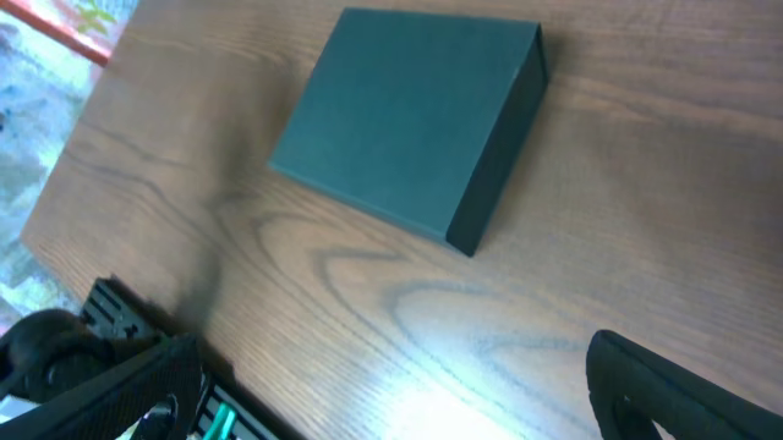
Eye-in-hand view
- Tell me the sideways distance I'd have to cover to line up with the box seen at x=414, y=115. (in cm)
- 2.0 cm to the right.
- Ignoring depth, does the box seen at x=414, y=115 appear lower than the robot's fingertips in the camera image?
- No.
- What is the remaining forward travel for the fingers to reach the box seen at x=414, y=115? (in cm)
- 26.1 cm.
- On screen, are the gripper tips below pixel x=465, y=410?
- No.
